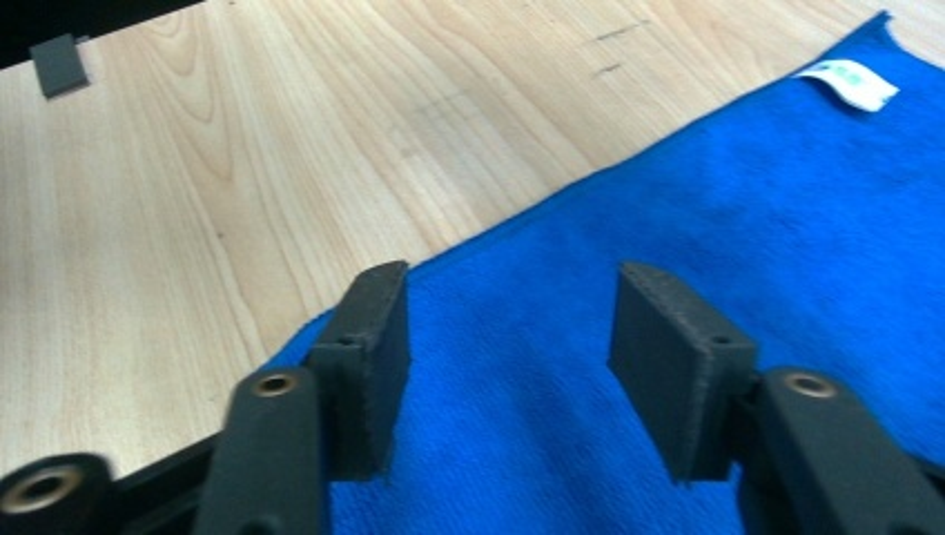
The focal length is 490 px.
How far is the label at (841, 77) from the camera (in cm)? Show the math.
Physical size ~ 3.1 cm
Endpoints: (816, 63), (885, 102)
Apparent size = sqrt((885 - 816)**2 + (102 - 63)**2) = 79 px
Distance from the camera = focal length * physical size / apparent size = 490 * 3.1 / 79 = 19.2 cm
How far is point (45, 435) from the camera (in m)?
0.152
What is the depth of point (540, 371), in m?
0.152
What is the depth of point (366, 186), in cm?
19.6
